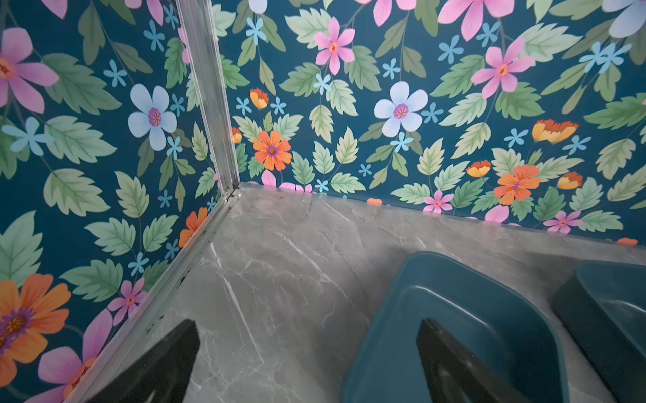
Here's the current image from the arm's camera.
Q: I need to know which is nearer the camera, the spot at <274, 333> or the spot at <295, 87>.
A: spot at <274, 333>
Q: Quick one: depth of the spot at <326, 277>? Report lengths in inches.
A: 13.8
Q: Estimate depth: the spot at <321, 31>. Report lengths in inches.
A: 14.5
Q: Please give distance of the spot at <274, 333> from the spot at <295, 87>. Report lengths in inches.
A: 15.1
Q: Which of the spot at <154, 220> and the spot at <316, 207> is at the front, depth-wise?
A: spot at <154, 220>
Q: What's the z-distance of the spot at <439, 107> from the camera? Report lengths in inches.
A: 15.6
